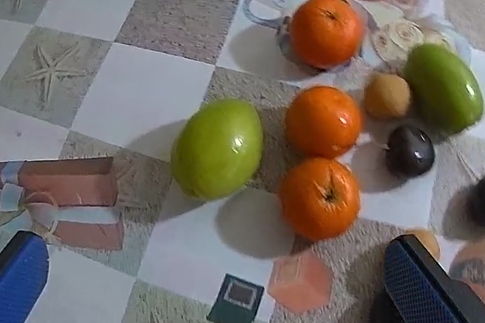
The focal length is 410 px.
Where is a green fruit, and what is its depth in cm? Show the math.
Position in the image: (218, 150)
Endpoints: (180, 185), (257, 113)
Apparent size = √((257 - 180)² + (185 - 113)²) = 105 px
Real size ≈ 4.7 cm
Distance = focal length · real size / apparent size = 410 · 4.7 / 105 = 18.4 cm
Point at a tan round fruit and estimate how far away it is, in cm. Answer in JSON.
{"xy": [386, 99], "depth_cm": 18.7}
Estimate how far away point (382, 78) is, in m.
0.193
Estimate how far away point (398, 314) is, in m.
0.144
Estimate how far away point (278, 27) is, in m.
0.232
